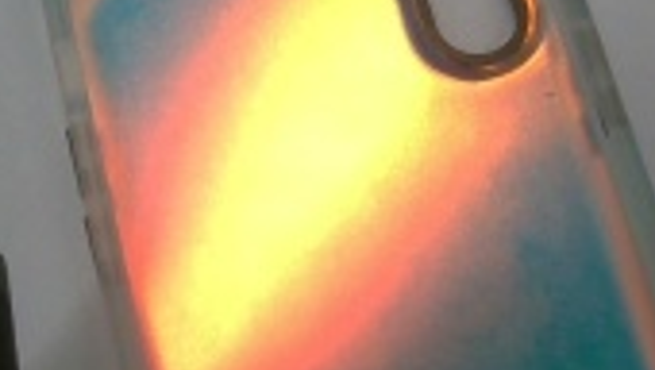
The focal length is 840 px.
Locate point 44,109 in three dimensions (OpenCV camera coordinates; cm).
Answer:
(-4.2, -1.1, 12.3)

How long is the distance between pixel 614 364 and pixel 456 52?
0.167 feet

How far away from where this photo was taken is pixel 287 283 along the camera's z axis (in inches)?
4.61

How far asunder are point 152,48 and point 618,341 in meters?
0.080

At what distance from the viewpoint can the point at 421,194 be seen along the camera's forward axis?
122 mm

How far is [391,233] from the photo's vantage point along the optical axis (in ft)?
0.393

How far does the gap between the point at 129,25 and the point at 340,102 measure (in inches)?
1.35

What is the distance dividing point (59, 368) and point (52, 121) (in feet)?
0.119

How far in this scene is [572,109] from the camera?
4.97 inches

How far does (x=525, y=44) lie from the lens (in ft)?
0.423

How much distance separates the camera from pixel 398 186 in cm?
12.2

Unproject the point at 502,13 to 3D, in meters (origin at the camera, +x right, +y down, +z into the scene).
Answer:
(0.027, -0.026, 0.130)

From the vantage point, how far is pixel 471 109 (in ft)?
0.412

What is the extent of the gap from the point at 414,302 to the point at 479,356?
0.46 inches

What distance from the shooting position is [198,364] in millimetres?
114

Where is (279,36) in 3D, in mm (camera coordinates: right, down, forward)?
(-7, -22, 128)

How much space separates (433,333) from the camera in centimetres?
11.6
